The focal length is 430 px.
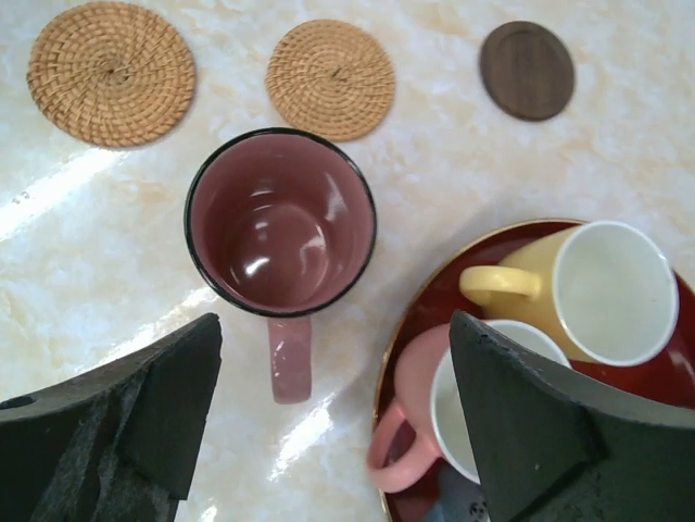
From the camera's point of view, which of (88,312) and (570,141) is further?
(570,141)

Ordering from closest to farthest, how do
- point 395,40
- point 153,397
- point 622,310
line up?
point 153,397, point 622,310, point 395,40

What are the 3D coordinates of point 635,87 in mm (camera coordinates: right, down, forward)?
(266, -163, 388)

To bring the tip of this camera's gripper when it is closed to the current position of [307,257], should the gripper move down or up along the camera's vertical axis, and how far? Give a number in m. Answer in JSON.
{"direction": "up", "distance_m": 0.025}

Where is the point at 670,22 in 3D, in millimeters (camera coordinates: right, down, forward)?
(310, -232, 405)

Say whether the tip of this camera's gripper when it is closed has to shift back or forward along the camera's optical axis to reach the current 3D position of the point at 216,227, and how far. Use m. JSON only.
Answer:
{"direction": "forward", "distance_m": 0.088}

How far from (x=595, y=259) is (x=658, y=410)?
0.768ft

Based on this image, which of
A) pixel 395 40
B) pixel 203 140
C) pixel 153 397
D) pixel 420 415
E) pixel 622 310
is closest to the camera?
pixel 153 397

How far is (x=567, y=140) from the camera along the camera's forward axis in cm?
36.6

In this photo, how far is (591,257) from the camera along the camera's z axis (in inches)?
10.80

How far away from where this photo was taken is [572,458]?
71mm

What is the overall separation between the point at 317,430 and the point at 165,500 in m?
0.204

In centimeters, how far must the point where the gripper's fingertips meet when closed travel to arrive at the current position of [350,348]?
16.3

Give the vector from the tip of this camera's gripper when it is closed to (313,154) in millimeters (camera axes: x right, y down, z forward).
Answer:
(-13, -74, 59)

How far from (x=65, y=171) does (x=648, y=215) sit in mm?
466

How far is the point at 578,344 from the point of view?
0.230m

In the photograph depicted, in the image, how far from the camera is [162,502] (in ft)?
0.326

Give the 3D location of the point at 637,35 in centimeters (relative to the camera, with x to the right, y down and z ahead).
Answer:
(27.3, -21.5, 39.6)

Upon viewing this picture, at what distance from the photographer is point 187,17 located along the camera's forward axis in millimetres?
315

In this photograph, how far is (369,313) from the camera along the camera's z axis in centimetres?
31.3

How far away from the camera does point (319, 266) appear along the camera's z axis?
0.299m

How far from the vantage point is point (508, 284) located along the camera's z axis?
0.769 feet

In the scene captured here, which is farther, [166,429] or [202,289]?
[202,289]

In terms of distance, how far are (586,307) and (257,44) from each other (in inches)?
12.25

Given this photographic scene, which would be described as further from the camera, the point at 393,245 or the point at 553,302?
the point at 393,245

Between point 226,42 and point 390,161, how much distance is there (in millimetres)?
152

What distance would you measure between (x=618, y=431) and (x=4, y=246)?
33.8cm
